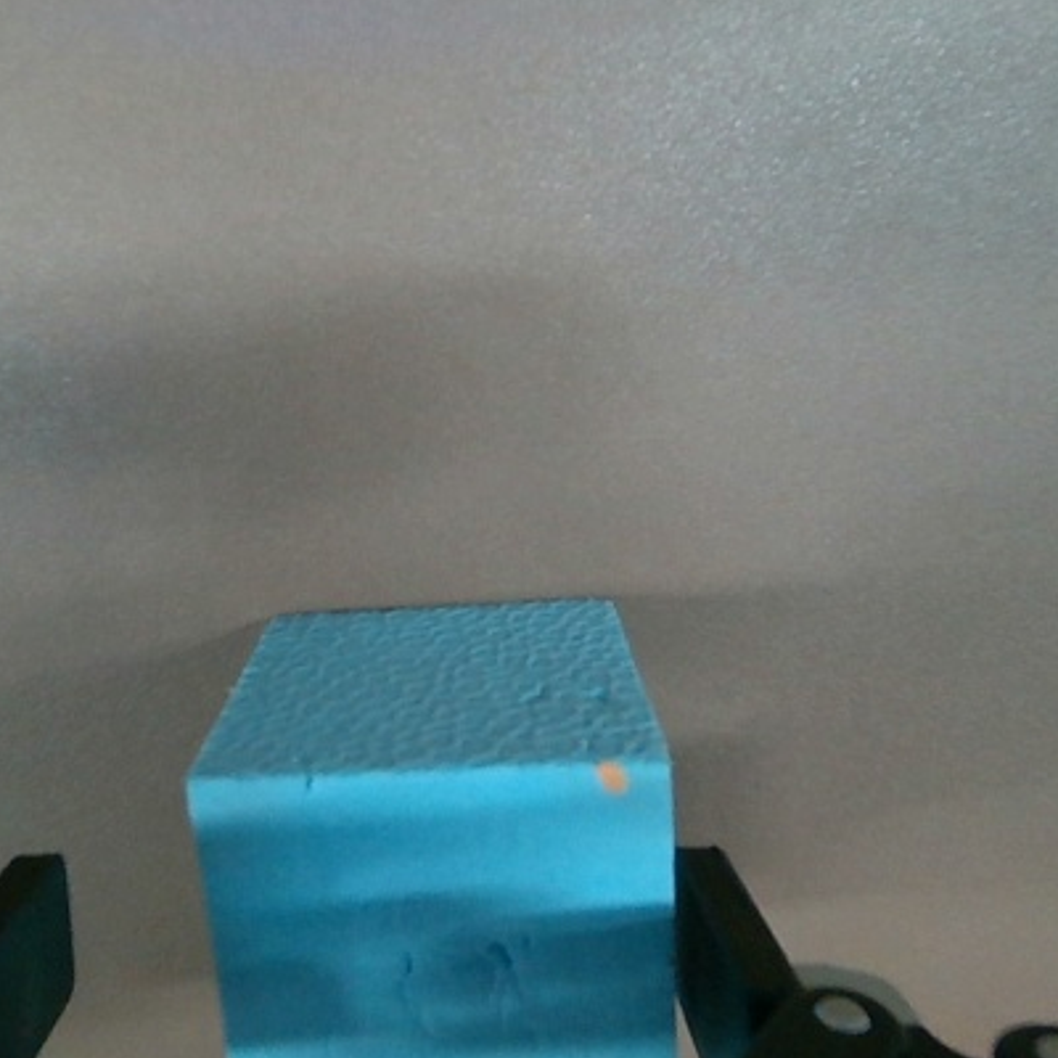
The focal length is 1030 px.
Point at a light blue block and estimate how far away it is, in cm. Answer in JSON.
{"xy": [429, 789], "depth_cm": 12.1}
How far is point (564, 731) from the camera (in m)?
0.129
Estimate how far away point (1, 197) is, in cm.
16.1
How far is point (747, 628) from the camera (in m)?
0.174
